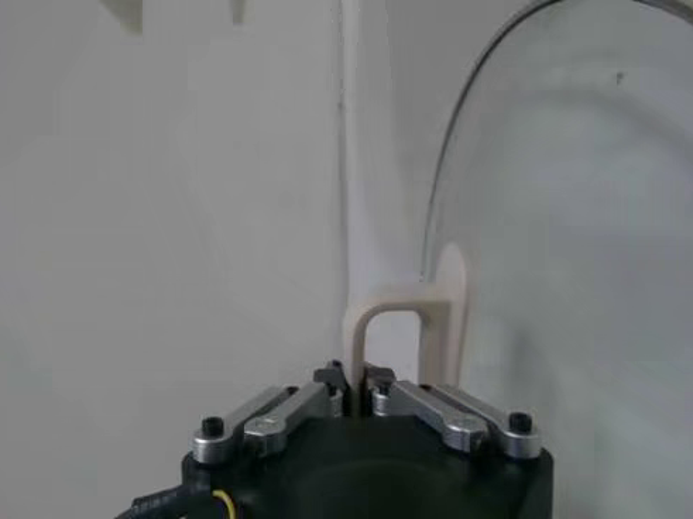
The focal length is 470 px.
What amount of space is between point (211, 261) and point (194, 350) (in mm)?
116

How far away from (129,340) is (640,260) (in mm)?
541

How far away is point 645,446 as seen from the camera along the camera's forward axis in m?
0.169

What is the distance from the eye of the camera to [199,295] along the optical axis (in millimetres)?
559

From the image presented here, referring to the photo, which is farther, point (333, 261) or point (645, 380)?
point (333, 261)

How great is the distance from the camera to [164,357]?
0.565m

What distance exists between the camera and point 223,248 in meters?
0.554

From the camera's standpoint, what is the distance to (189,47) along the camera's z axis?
0.501 m

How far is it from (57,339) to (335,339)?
33.7 centimetres

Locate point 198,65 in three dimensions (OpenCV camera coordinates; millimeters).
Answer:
(-164, -214, 506)

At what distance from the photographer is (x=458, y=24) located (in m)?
0.277

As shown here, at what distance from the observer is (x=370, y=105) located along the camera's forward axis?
44.5 cm

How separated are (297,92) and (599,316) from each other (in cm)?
44.1

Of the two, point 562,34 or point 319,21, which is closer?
point 562,34

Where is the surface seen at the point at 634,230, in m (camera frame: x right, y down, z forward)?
(0.102, -0.010, 0.168)

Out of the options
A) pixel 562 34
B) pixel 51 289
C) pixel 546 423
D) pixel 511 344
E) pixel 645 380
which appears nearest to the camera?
pixel 645 380

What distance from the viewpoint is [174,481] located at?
60.2 centimetres

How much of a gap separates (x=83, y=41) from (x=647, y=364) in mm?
560

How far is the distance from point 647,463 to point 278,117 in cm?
47.8

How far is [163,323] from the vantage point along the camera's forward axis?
1.824 feet

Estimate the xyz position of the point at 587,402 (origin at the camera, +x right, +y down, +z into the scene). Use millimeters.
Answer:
(100, 60, 195)

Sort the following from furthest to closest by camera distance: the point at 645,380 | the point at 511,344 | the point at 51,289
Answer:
the point at 51,289 → the point at 511,344 → the point at 645,380

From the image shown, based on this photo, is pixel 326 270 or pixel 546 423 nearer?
pixel 546 423
